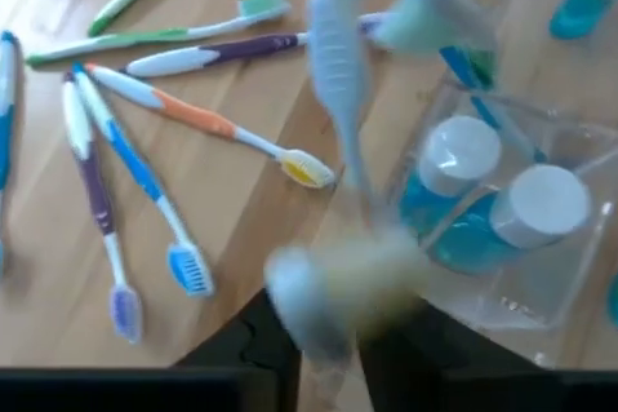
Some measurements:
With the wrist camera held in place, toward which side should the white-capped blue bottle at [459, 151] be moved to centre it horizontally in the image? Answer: left
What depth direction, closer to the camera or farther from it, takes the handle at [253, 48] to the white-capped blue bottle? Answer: closer
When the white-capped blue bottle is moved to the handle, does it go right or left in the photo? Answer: left
